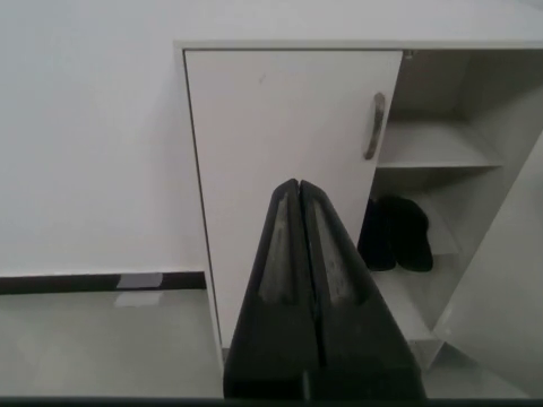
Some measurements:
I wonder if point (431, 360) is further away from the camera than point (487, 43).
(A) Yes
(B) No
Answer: (A) Yes
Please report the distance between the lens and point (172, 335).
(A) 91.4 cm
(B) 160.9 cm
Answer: (A) 91.4 cm
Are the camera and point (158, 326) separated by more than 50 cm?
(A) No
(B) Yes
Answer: (B) Yes
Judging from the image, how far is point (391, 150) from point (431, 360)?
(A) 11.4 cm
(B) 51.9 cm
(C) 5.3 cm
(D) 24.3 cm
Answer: (B) 51.9 cm
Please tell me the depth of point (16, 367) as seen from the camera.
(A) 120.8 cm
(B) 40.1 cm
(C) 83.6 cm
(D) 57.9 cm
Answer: (C) 83.6 cm
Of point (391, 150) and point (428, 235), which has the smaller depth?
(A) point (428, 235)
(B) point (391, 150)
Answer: (B) point (391, 150)
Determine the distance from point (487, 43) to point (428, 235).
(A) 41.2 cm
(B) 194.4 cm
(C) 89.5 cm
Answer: (A) 41.2 cm
